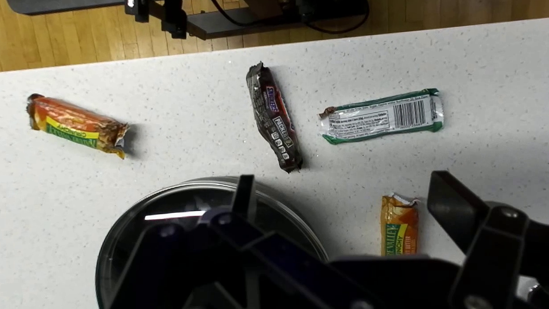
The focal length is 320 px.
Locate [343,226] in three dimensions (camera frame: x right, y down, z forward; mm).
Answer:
(87, 90, 405)

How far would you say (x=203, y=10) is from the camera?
47.00 inches

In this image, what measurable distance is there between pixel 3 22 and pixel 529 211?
5.698 ft

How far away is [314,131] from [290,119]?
0.031 metres

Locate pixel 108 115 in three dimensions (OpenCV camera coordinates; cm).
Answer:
(-20.4, -4.8, 40.4)

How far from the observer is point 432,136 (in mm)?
368

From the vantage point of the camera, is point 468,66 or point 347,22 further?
point 347,22

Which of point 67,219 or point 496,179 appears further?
point 67,219

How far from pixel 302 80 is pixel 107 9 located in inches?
46.49

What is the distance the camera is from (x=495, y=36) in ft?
1.106

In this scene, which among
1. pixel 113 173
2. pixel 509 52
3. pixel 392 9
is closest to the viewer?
pixel 509 52

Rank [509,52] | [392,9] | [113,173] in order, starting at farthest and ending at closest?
[392,9]
[113,173]
[509,52]

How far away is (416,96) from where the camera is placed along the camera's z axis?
33.8 cm

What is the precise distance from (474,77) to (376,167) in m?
0.144

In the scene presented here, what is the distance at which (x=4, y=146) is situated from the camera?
1.409ft

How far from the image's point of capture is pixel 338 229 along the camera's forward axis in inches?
16.00

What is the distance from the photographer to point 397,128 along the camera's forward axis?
345mm

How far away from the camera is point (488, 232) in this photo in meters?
0.094

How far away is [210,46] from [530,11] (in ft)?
3.661

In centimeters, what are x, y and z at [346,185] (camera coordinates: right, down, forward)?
(8.7, 3.7, 39.2)

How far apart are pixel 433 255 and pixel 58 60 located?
1469 mm

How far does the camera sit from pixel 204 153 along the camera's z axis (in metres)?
0.403
